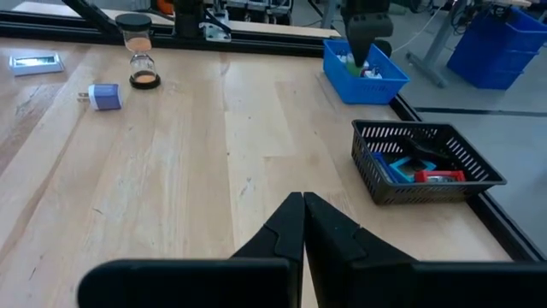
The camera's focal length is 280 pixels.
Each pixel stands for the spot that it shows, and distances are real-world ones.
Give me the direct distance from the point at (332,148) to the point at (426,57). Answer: The distance is about 2869 mm.
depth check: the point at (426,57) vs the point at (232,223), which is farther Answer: The point at (426,57) is the more distant one.
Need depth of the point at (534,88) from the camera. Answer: Depth: 2809 mm.
